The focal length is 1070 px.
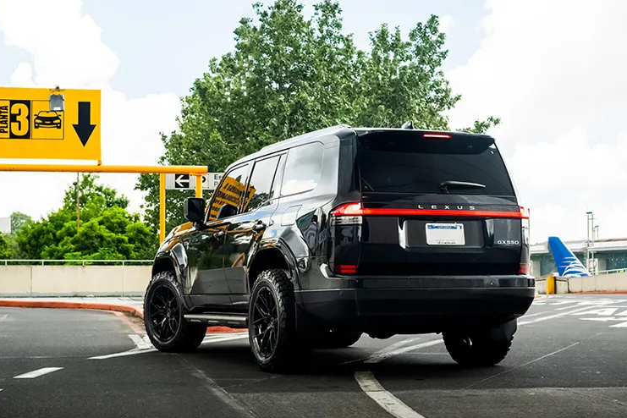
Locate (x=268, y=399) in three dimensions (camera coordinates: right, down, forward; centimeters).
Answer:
(-32, 138, 771)

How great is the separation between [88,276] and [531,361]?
88.4 ft

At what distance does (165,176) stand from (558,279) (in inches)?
1577

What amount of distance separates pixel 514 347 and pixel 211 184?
13.6 m

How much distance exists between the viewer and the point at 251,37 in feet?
165

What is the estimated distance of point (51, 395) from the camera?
7.93 meters

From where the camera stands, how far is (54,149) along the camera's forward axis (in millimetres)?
26049

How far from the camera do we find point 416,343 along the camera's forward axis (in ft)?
43.7

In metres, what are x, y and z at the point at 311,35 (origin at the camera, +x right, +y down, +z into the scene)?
(-0.08, -8.28, 50.97)

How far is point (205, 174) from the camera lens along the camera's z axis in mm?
26482

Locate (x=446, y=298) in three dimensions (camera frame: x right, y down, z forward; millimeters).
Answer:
(1112, 747, 8920)

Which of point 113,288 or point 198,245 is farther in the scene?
point 113,288

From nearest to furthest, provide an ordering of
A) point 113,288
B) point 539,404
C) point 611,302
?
1. point 539,404
2. point 611,302
3. point 113,288

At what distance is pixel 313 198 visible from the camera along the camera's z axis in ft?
30.1

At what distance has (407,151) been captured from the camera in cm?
923

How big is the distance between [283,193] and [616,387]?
344 cm

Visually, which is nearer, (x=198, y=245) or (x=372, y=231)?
(x=372, y=231)

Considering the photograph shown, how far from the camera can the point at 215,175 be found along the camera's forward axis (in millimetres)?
24636

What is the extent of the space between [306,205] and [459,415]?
2847 millimetres

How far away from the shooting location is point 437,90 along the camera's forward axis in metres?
64.0

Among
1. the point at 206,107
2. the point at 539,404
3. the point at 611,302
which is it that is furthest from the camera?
the point at 206,107

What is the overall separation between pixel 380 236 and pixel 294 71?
4129cm

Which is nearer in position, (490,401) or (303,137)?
(490,401)
